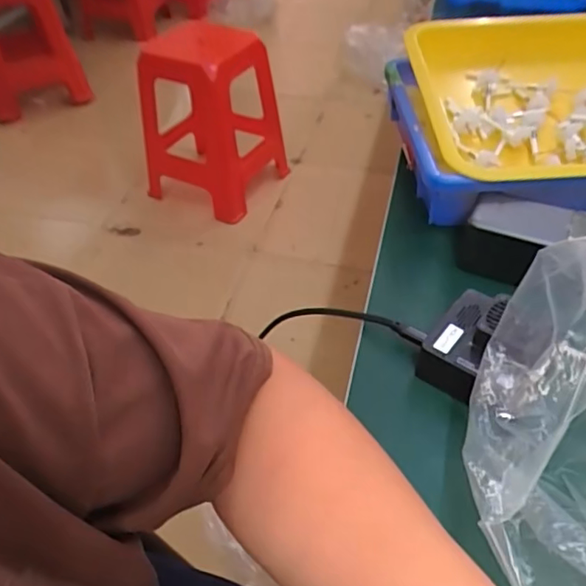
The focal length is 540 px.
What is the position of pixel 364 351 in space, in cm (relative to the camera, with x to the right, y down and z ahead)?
(5.4, 4.5, 41.0)

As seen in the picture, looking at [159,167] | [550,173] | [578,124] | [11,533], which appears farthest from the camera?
[159,167]

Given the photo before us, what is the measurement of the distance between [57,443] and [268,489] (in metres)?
0.097

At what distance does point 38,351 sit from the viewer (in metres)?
0.211

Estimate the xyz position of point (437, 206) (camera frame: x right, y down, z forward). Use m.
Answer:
(0.126, -0.076, 0.470)

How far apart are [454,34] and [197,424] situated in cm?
52.9

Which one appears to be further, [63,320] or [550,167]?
[550,167]

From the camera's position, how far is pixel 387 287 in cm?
47.0

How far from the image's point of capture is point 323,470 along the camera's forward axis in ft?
0.854

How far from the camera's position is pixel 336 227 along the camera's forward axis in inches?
62.79

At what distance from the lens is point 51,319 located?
221 mm

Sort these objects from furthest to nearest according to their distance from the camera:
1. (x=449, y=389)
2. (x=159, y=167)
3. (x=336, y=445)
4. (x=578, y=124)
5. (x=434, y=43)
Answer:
(x=159, y=167), (x=434, y=43), (x=578, y=124), (x=449, y=389), (x=336, y=445)

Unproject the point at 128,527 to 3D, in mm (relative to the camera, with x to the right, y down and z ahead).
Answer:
(-82, 117, 269)

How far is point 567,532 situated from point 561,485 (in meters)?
0.049

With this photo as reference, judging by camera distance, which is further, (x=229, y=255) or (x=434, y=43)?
(x=229, y=255)

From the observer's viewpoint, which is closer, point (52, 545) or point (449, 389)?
point (52, 545)

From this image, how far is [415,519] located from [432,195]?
0.966 ft

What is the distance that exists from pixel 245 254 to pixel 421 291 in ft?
3.898

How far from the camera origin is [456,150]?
504mm

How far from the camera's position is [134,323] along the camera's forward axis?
0.259m

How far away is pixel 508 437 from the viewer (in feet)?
0.969

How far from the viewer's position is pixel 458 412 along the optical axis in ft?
1.170

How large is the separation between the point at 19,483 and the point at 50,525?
0.029 meters
